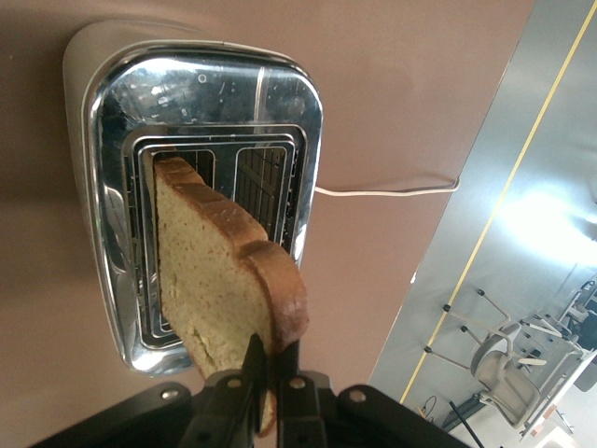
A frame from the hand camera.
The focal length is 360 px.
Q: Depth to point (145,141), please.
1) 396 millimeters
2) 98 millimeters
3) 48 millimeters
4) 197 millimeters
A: 4
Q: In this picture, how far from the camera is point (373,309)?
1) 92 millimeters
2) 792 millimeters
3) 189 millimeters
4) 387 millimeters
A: 2
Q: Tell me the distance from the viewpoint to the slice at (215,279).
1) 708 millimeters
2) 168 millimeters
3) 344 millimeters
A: 2
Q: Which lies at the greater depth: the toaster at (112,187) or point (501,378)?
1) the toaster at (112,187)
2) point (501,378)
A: 2
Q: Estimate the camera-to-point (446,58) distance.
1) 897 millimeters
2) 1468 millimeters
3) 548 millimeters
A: 3
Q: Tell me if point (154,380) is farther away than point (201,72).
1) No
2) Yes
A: 2
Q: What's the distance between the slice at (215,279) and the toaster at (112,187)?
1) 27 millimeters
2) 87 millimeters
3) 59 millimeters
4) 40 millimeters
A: 2
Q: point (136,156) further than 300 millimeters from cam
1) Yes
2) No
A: 2
